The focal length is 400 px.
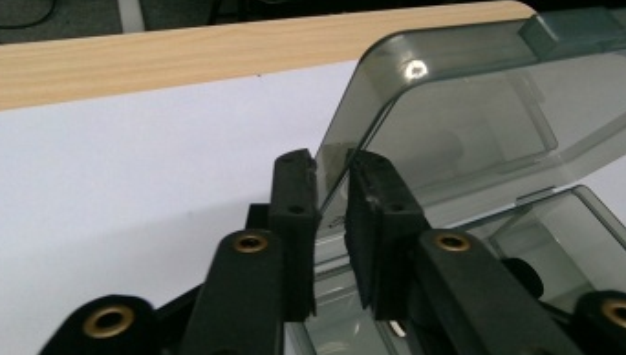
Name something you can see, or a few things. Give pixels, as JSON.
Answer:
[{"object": "raised lid", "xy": [467, 119]}]

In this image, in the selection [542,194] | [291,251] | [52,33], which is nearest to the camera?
[291,251]

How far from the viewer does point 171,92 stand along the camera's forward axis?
289 mm

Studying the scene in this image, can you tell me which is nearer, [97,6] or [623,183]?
[623,183]

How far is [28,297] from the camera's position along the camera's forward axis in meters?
0.190

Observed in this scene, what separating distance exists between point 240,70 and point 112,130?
0.421 feet

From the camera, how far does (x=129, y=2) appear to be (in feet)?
4.428

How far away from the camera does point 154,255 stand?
214 millimetres

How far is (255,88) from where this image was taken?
0.307 meters

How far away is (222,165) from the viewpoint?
257 millimetres

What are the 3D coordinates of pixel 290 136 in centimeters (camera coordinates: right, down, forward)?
(-1.6, -2.9, 28.2)

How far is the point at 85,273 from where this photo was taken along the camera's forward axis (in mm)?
202

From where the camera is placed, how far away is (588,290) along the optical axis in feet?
0.809

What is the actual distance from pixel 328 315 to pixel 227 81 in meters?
0.191

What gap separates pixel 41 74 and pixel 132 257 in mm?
193

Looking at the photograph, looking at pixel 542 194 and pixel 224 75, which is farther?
pixel 224 75

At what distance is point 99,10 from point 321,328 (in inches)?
59.09

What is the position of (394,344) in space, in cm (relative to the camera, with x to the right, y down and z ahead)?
(4.2, 8.8, 20.6)
